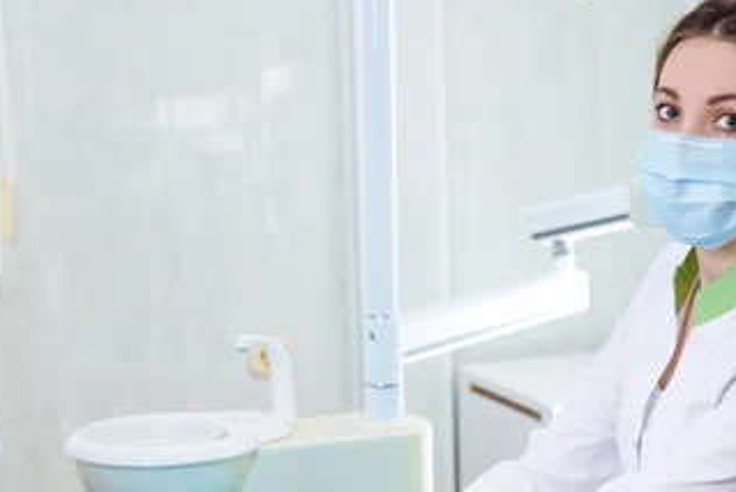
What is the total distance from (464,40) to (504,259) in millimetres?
506

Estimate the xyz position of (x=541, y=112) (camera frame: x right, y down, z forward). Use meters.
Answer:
(0.40, -0.31, 3.60)

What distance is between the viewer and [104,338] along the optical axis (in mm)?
3276

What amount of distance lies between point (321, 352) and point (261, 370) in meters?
0.16

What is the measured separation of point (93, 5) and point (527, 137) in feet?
3.37

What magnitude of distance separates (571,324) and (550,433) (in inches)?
74.4

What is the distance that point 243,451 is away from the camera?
2.53 meters

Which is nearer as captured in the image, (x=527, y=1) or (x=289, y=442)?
(x=289, y=442)

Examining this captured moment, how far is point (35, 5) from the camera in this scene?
3.17 m

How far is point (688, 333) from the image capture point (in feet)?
5.35

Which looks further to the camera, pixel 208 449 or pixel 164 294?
pixel 164 294

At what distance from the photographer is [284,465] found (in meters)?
2.68

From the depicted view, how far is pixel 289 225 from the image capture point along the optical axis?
11.2 feet

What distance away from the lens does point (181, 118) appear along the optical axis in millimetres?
3304

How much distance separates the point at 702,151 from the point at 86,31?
6.26 ft

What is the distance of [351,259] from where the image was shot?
11.4 feet

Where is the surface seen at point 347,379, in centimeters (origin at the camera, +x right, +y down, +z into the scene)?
(-5, 30, 349)

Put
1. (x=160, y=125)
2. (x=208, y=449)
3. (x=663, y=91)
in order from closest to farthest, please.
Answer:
(x=663, y=91) < (x=208, y=449) < (x=160, y=125)

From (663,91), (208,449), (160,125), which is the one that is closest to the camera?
(663,91)

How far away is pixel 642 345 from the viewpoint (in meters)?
1.69

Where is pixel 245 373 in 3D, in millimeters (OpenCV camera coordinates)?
(-267, 278, 3403)

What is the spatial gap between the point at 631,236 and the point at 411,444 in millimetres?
1188

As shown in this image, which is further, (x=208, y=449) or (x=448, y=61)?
(x=448, y=61)
